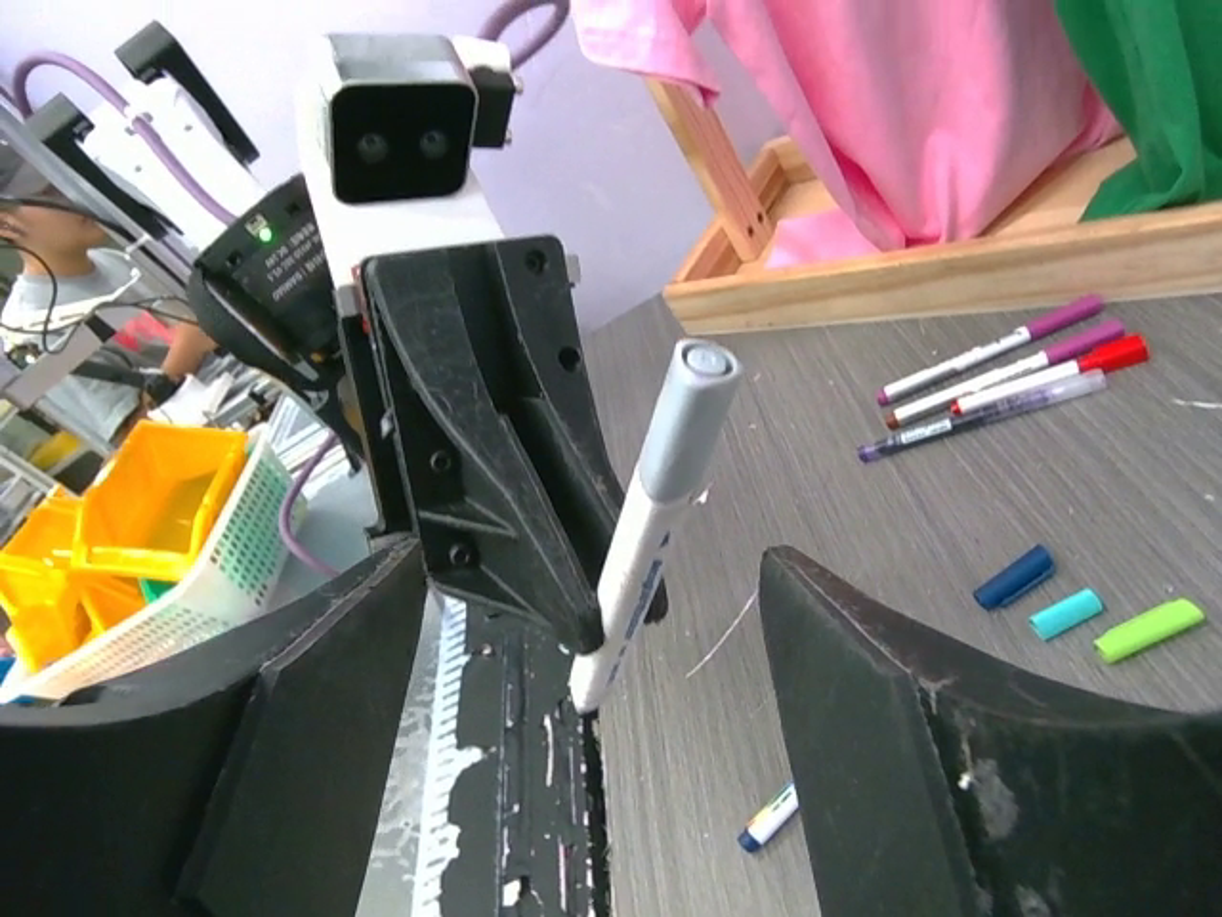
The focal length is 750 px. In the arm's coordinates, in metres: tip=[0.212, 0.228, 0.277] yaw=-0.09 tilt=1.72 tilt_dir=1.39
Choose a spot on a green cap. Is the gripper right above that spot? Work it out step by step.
Green cap: pixel (1173, 616)
Spot straight below the gripper: below the picture
Error right in the picture ≈ 0.145 m
Error up in the picture ≈ 0.100 m
Picture right, in the arm's axes = (cos(yaw), sin(yaw)) = (cos(-0.09), sin(-0.09)) = (0.996, -0.090)
Picture up, in the arm's axes = (-sin(yaw), cos(yaw)) = (0.090, 0.996)
Move = error right * picture right + error up * picture up = 0.145 * (0.996, -0.090) + 0.100 * (0.090, 0.996) = (0.153, 0.087) m
Target = tip + move = (0.212, 0.228) + (0.153, 0.087) = (0.365, 0.315) m
Distance to move = sqrt(0.153^2 + 0.087^2) = 0.176 m
Lined up (within 0.02 m)? 0.176 >= 0.02, so no
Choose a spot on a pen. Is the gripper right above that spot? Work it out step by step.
Pen: pixel (707, 373)
Spot straight below the gripper: below the picture
Error right in the picture ≈ 0.038 m
Error up in the picture ≈ 0.001 m
Picture right, in the arm's axes = (cos(yaw), sin(yaw)) = (cos(-0.09), sin(-0.09)) = (0.996, -0.090)
Picture up, in the arm's axes = (-sin(yaw), cos(yaw)) = (0.090, 0.996)
Move = error right * picture right + error up * picture up = 0.038 * (0.996, -0.090) + 0.001 * (0.090, 0.996) = (0.038, -0.002) m
Target = tip + move = (0.212, 0.228) + (0.038, -0.002) = (0.250, 0.226) m
Distance to move = sqrt(0.038^2 + (-0.002)^2) = 0.038 m
Lined up (within 0.02 m)? 0.038 >= 0.02, so no
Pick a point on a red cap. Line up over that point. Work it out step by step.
Red cap: pixel (1117, 354)
Spot straight below the gripper: below the picture
Error right in the picture ≈ 0.202 m
Error up in the picture ≈ 0.259 m
Picture right, in the arm's axes = (cos(yaw), sin(yaw)) = (cos(-0.09), sin(-0.09)) = (0.996, -0.090)
Picture up, in the arm's axes = (-sin(yaw), cos(yaw)) = (0.090, 0.996)
Move = error right * picture right + error up * picture up = 0.202 * (0.996, -0.090) + 0.259 * (0.090, 0.996) = (0.225, 0.240) m
Target = tip + move = (0.212, 0.228) + (0.225, 0.240) = (0.437, 0.468) m
Distance to move = sqrt(0.225^2 + 0.240^2) = 0.329 m
Lined up before moving (within 0.02 m)? 0.329 >= 0.02, so no
